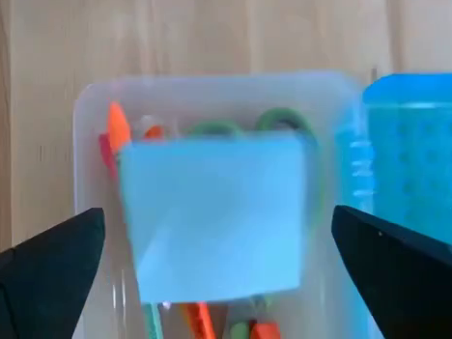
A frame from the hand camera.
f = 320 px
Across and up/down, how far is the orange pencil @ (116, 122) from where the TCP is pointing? Left by 48 mm; up by 22 mm
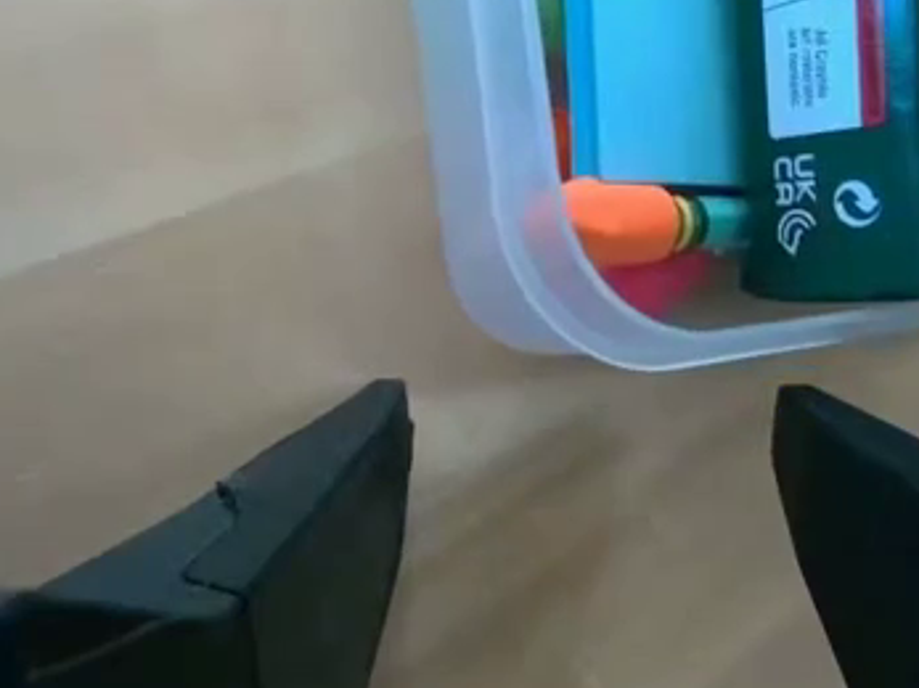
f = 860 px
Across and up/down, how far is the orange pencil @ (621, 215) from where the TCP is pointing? Right by 2 mm; up by 24 mm
